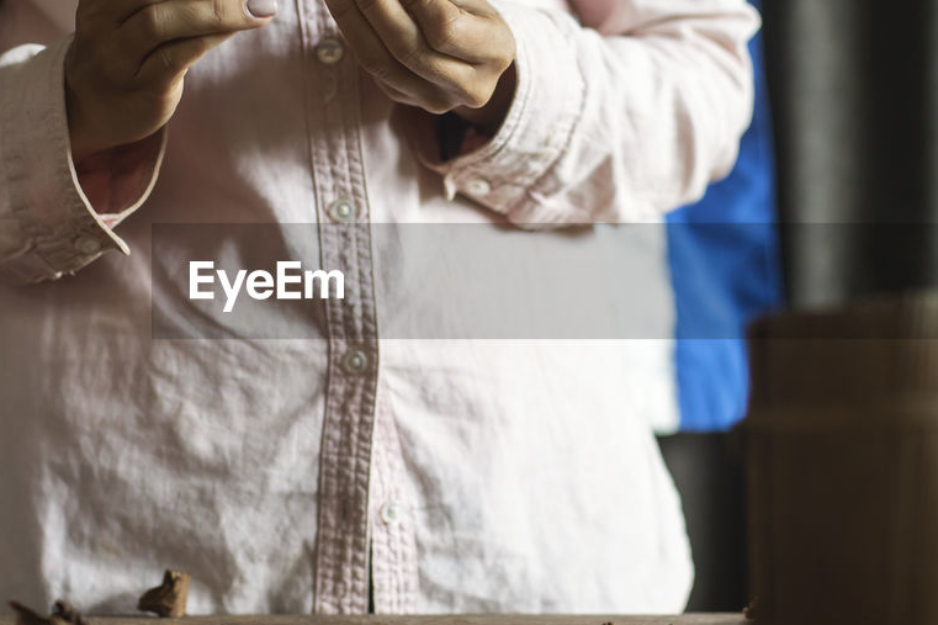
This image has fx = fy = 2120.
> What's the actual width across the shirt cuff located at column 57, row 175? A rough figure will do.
12 cm
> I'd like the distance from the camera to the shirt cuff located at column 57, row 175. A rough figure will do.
110 cm
